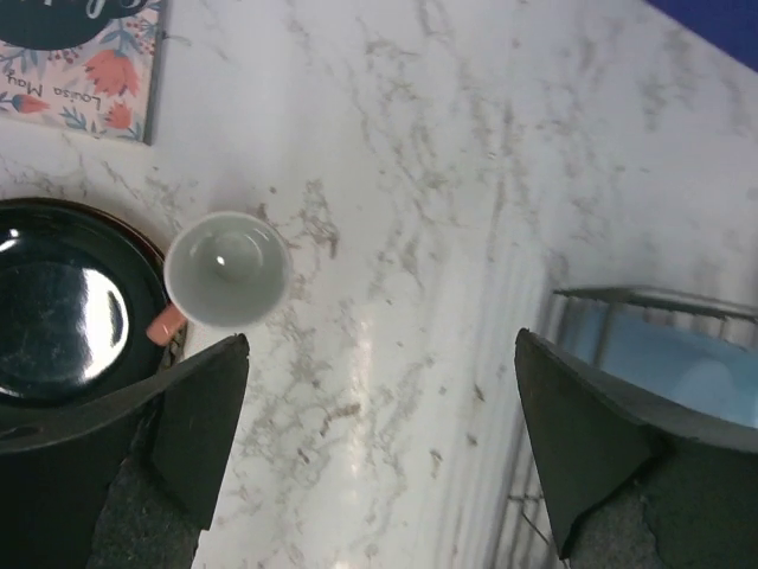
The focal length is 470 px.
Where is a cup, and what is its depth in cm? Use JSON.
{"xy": [227, 267], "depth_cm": 31.4}
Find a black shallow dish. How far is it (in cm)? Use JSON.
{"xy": [83, 293], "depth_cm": 30.1}
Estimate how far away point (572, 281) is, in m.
0.425
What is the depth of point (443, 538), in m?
0.428
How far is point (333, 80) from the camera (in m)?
0.341
